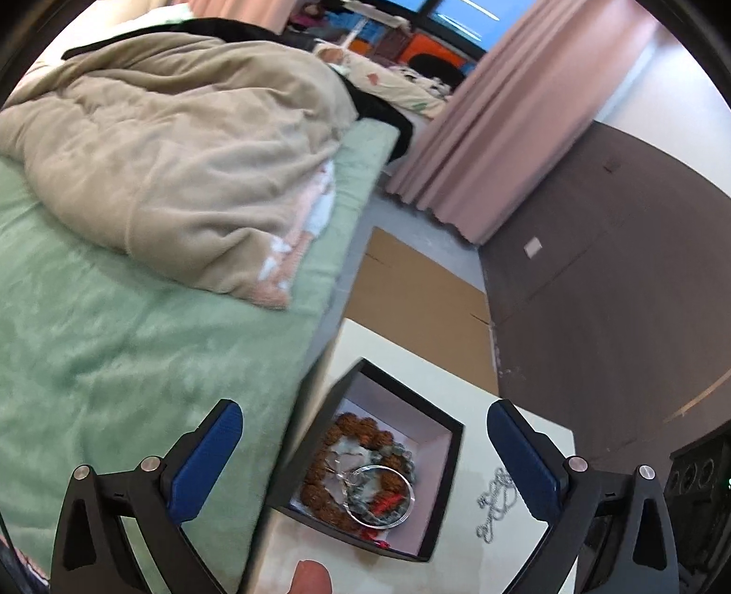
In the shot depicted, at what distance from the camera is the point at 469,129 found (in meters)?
1.249

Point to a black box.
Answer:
(449, 479)

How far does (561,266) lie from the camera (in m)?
1.024

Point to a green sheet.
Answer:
(102, 342)

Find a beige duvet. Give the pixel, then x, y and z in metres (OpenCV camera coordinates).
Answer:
(173, 154), at (-0.192, -0.148, 0.220)

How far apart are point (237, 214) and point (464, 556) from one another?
39.8 cm

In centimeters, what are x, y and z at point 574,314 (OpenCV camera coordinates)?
(76.1, 5.0, 85.9)

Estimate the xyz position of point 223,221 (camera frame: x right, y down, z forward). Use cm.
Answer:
(-12.7, -6.9, 23.3)

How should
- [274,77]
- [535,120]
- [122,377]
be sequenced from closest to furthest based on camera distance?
[122,377] → [274,77] → [535,120]

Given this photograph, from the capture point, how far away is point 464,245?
175.2cm

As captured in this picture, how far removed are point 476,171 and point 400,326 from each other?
100.1 centimetres

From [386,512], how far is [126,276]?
295mm

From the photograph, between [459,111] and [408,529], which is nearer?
[408,529]

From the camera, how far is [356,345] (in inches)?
11.35

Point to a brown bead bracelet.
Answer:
[357, 422]

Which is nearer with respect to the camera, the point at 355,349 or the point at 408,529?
the point at 408,529

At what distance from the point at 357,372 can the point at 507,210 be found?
5.333 ft

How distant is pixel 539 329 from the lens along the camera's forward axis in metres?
1.003

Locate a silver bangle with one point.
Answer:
(385, 496)

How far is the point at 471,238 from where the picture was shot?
166.0 centimetres

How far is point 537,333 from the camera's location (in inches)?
39.42

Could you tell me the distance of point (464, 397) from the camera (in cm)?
31.7

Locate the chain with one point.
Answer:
(496, 503)
